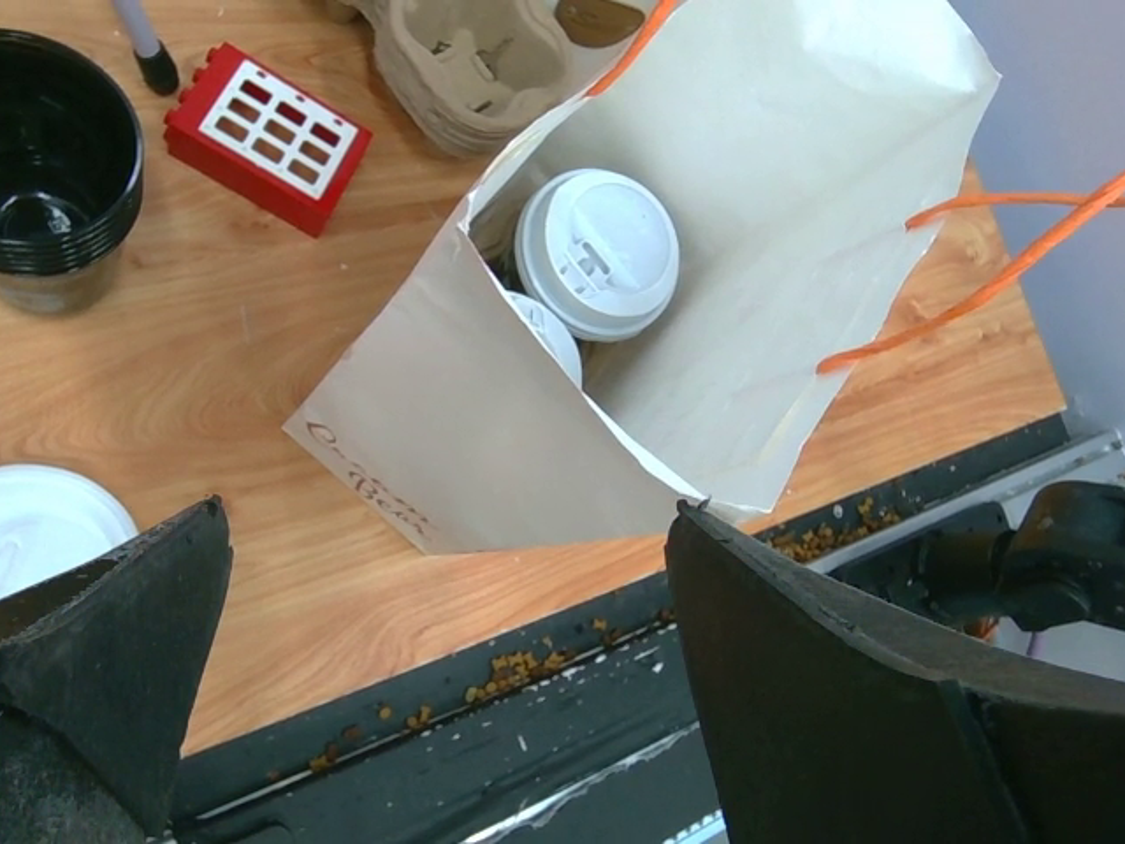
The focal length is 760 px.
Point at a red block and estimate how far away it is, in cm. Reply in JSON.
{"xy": [257, 132], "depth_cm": 41.7}
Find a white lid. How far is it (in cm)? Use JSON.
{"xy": [23, 519], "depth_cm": 33.5}
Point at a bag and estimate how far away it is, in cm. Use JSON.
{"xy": [790, 109], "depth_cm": 32.5}
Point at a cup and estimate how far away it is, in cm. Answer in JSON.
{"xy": [4, 118], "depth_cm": 32.1}
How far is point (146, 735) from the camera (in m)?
0.108
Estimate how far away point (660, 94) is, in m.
0.360
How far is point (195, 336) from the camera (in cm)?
41.6
